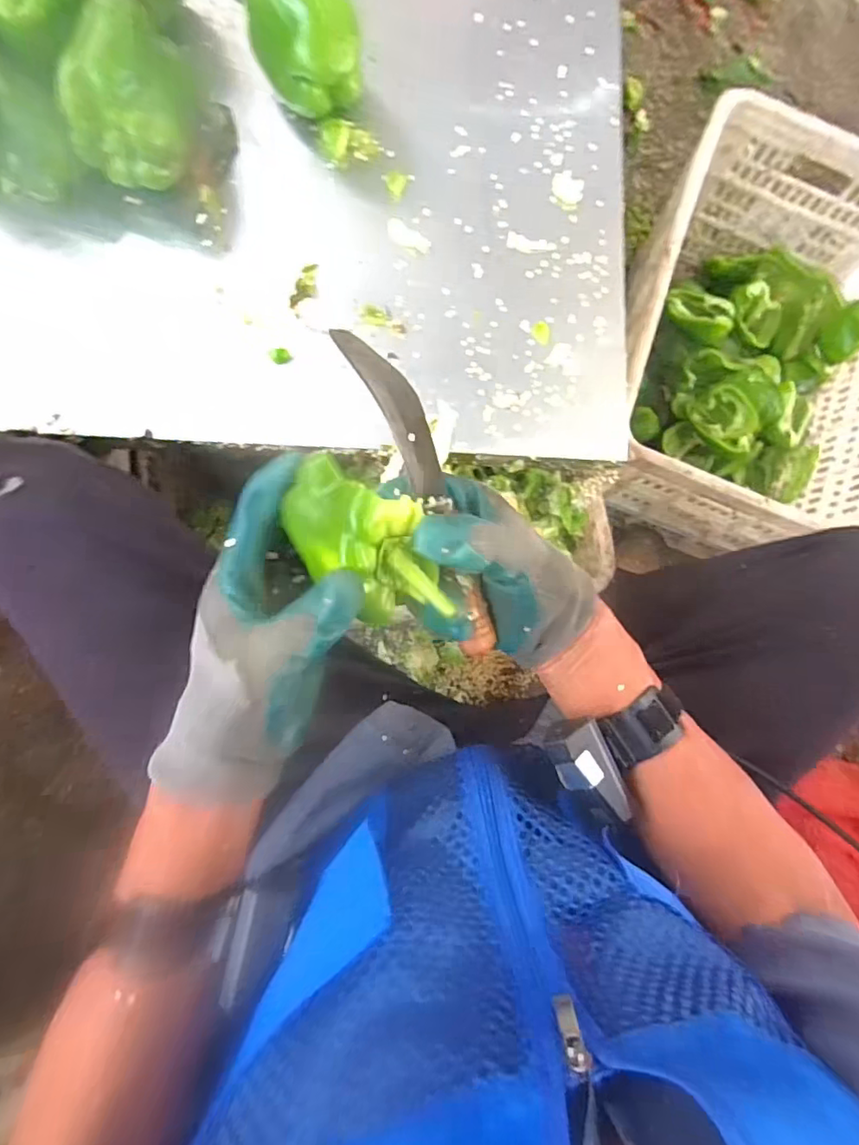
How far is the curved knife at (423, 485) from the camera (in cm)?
34.5
